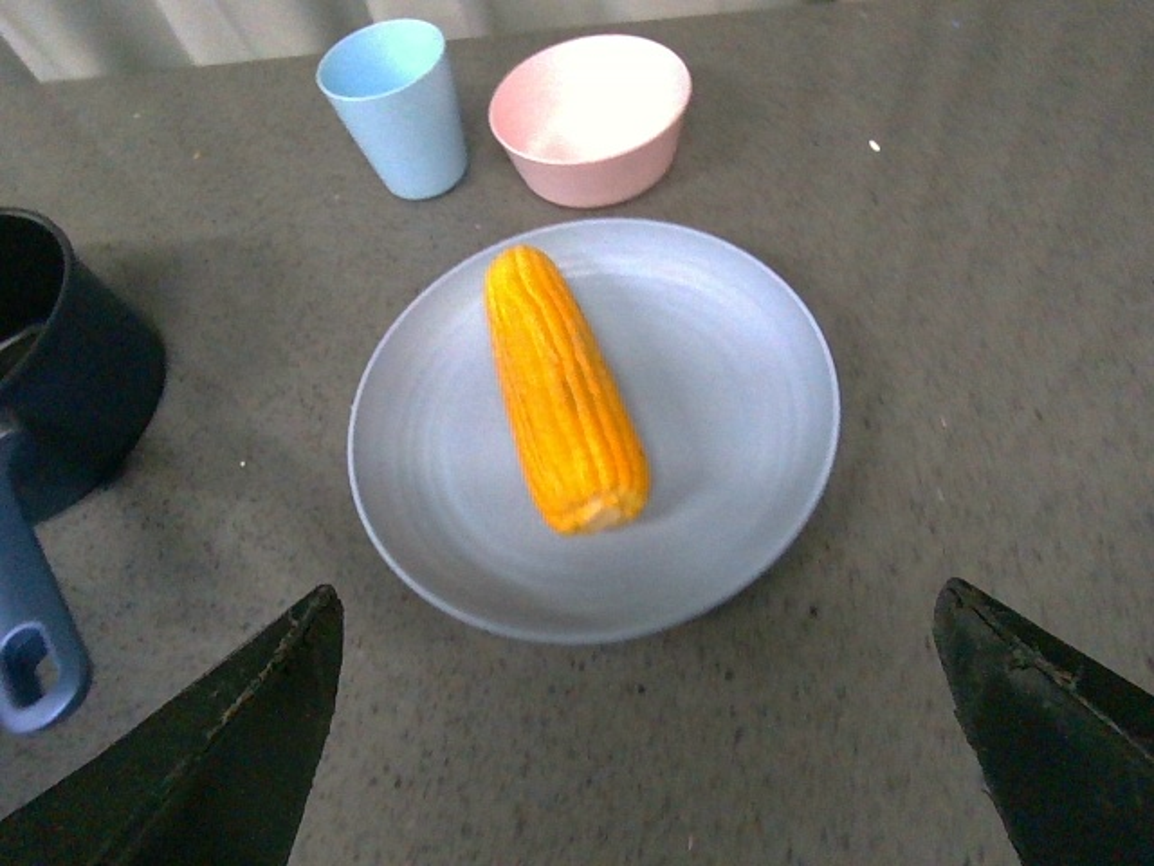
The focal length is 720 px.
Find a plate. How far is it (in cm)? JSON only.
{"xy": [718, 359], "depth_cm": 35.4}
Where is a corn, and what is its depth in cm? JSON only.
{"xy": [574, 437], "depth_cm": 29.4}
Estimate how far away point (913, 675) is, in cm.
27.3
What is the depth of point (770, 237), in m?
0.400
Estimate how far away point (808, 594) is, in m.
0.296
